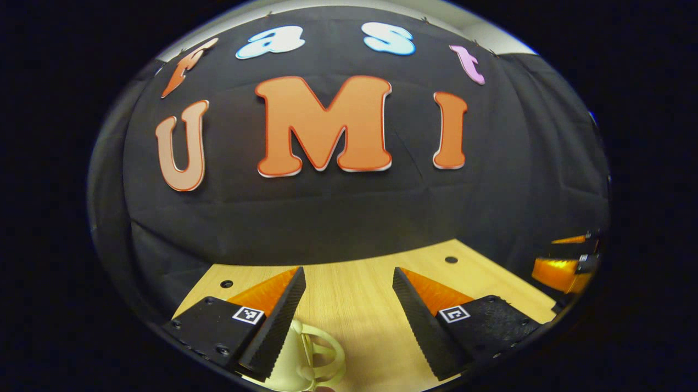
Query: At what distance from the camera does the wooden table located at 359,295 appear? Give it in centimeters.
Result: That's 50.0 centimeters.
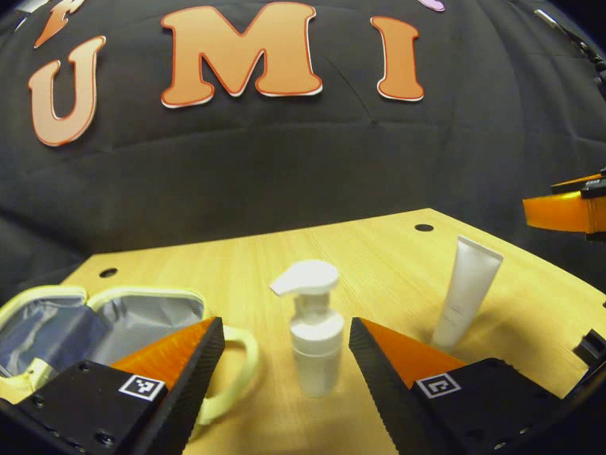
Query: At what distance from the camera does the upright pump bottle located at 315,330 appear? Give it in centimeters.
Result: That's 13.9 centimeters.
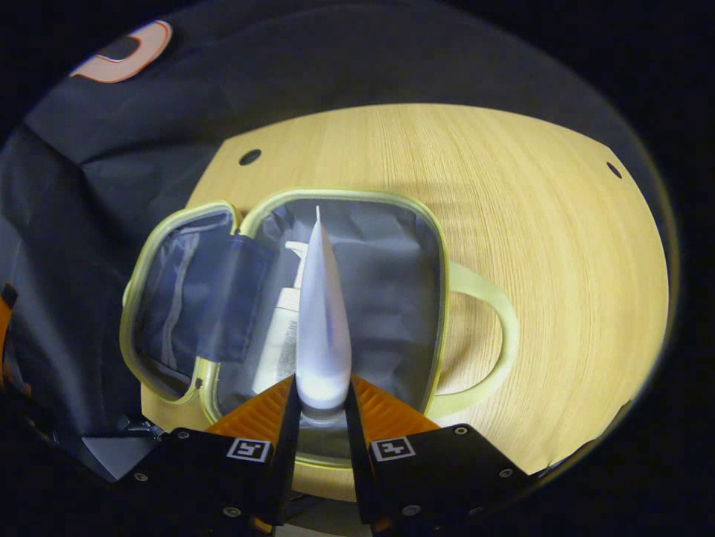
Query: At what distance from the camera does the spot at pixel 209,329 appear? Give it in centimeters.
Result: That's 20.1 centimeters.
